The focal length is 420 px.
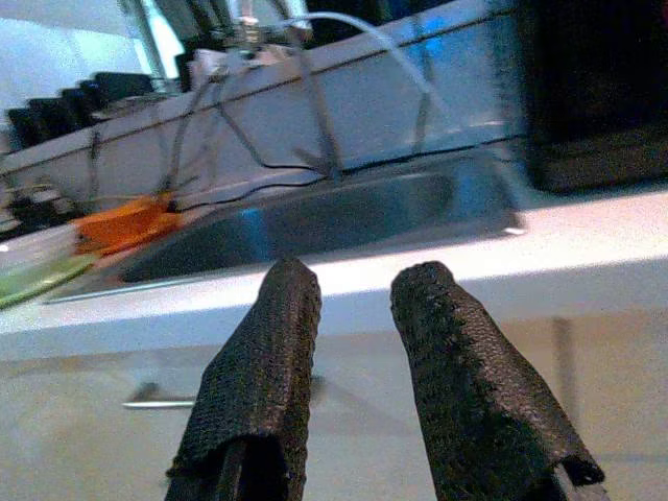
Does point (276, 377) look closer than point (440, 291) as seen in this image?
Yes

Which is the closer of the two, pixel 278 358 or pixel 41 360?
pixel 278 358

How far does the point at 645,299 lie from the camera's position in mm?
229

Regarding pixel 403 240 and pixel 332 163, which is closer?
pixel 403 240

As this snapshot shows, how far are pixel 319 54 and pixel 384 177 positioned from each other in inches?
9.49

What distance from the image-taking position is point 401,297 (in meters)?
0.100

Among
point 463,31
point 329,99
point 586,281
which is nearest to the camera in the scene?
point 586,281

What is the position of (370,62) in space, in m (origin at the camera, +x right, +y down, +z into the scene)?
(0.064, -0.317, 0.709)

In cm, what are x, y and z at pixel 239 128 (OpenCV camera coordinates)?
(-18.2, -23.1, 81.1)

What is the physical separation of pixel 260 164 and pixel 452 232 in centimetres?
57.3

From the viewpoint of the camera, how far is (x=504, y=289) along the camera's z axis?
0.248 m

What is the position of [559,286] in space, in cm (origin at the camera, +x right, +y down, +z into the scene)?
(13.1, 2.3, 23.8)

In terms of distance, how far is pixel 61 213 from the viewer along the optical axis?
96.0 cm

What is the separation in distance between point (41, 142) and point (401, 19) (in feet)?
3.023

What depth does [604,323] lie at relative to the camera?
0.799 ft

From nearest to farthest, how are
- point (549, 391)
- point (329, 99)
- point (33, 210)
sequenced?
point (549, 391) → point (329, 99) → point (33, 210)

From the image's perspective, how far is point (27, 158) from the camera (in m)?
1.004

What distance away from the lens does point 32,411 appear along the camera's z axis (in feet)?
1.541

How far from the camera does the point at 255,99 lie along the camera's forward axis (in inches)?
30.87

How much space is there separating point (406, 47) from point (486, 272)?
1.800 ft

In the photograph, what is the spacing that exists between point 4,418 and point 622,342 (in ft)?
2.073

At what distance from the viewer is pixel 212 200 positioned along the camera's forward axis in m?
0.891

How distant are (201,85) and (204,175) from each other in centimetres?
18.1
